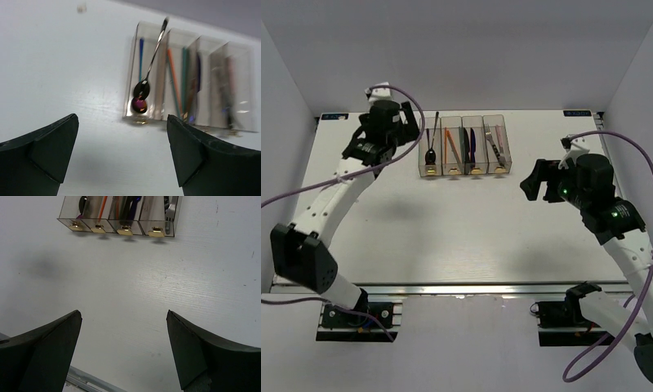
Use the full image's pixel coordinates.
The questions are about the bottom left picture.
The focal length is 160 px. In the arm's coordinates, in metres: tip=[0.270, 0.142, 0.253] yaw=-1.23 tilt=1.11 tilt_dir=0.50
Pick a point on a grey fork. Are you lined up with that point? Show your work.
Grey fork: at (171, 207)
Where the gripper would land if lowered vertically: (160, 323)
Offset right in the image ≈ 0.042 m
Offset up in the image ≈ 0.284 m
Image right, in the arm's axes = (cos(yaw), sin(yaw)) = (cos(-1.23), sin(-1.23)) = (0.334, -0.942)
Image up, in the arm's axes = (-sin(yaw), cos(yaw)) = (0.942, 0.334)
Move = offset right × image right + offset up × image up = 0.042 × (0.334, -0.942) + 0.284 × (0.942, 0.334) = (0.282, 0.055) m
New position = tip + move = (0.270, 0.142) + (0.282, 0.055) = (0.552, 0.197) m
Distance to move = √(0.282² + 0.055²) = 0.287 m
Lined up (within 0.02 m)? 0.287 ≥ 0.02, so no
